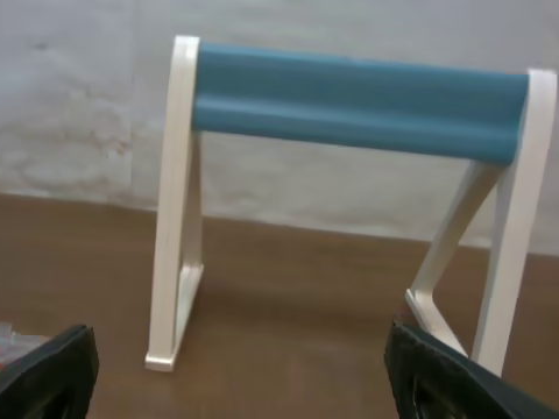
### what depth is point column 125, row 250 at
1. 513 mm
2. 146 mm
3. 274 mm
1

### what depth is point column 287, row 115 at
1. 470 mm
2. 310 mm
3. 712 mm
2

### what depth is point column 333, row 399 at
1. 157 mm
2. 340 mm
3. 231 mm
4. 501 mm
2

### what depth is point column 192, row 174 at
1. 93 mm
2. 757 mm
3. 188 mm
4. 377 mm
4

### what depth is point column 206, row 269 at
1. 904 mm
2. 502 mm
2

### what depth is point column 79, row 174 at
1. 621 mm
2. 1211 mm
1

